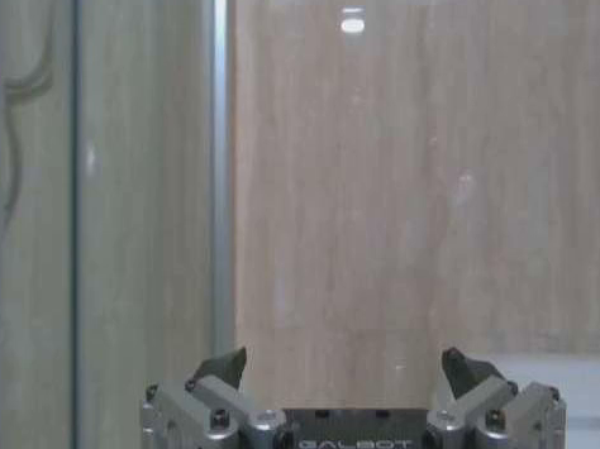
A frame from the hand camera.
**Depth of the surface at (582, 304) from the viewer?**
65.4 centimetres

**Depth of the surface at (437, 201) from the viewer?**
70.1 centimetres

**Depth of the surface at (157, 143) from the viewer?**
71.4 centimetres

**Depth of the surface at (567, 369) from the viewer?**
50.9 centimetres

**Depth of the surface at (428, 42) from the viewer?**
71.6 centimetres

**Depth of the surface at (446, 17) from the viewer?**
71.3 centimetres

